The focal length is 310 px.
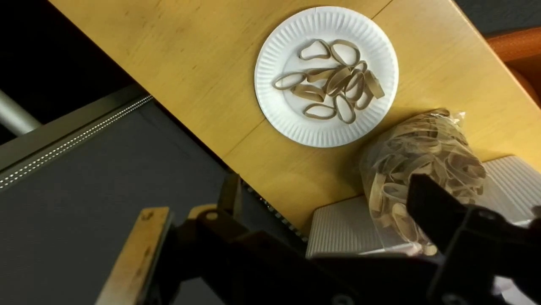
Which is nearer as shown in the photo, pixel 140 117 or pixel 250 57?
pixel 250 57

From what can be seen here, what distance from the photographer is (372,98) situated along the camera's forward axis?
500 mm

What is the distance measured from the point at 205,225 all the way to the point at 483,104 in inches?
20.30

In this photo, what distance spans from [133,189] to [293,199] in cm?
30.3

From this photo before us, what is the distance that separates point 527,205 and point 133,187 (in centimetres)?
57.9

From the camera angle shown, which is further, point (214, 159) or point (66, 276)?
point (214, 159)

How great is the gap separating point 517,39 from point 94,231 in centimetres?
73.8

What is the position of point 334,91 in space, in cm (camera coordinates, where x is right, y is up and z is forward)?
(10.5, 10.1, 51.0)

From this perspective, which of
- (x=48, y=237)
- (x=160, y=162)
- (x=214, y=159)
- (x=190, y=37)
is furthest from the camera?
(x=214, y=159)

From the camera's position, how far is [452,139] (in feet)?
1.348

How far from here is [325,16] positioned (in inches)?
18.27

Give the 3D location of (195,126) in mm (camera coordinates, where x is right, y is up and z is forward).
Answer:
(-145, 53, 609)

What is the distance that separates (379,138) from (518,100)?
0.204 m

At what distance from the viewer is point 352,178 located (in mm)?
585

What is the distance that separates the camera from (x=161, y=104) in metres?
0.626

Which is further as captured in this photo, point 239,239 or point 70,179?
point 70,179

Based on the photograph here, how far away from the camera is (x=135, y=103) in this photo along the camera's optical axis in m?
0.610

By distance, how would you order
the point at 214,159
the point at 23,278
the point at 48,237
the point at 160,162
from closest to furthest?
1. the point at 23,278
2. the point at 48,237
3. the point at 160,162
4. the point at 214,159

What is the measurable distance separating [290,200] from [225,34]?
0.339m

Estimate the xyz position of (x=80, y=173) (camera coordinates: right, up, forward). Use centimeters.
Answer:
(-29.4, -3.1, 48.1)

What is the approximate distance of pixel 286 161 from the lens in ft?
1.971

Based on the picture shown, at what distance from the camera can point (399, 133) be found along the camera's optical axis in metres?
0.459

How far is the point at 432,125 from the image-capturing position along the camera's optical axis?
0.446 metres
